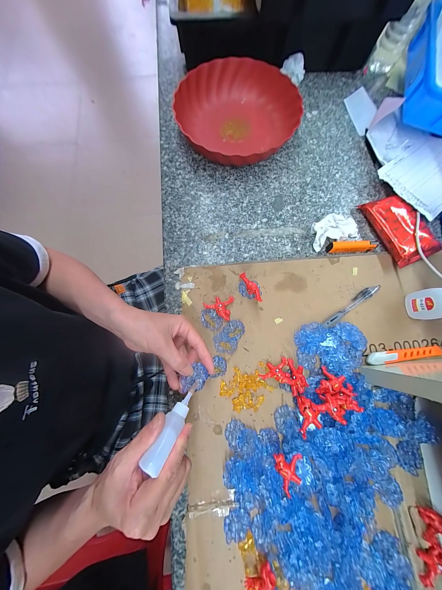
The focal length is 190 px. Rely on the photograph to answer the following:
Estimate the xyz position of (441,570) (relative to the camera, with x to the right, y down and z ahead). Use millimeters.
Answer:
(255, 318, 224)

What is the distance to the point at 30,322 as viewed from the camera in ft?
0.693

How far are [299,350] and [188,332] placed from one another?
177mm

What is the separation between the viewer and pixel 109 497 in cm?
17.7

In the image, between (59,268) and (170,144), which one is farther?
(170,144)

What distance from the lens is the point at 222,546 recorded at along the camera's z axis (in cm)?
25.1

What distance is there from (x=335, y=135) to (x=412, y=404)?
522 mm

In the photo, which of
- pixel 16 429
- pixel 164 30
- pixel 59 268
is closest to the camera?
pixel 16 429

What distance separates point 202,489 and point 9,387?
10.38 inches

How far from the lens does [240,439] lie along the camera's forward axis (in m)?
0.273

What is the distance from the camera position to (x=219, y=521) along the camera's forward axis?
0.256 m

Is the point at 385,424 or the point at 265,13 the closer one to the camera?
the point at 385,424

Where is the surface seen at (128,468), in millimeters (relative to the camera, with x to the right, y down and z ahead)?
(-90, 168, 189)

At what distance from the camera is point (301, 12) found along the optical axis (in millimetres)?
357

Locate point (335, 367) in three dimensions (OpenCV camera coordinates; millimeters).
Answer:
(170, 108, 290)

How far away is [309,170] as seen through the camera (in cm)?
40.1

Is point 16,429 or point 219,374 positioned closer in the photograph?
point 16,429

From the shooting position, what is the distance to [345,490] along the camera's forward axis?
25.1 cm

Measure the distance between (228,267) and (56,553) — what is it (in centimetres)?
40.9

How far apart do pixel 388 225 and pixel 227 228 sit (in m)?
0.285

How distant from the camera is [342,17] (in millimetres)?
362

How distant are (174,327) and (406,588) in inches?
16.40

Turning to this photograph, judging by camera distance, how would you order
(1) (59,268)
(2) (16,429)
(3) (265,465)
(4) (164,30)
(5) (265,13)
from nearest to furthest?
(2) (16,429) → (3) (265,465) → (1) (59,268) → (5) (265,13) → (4) (164,30)
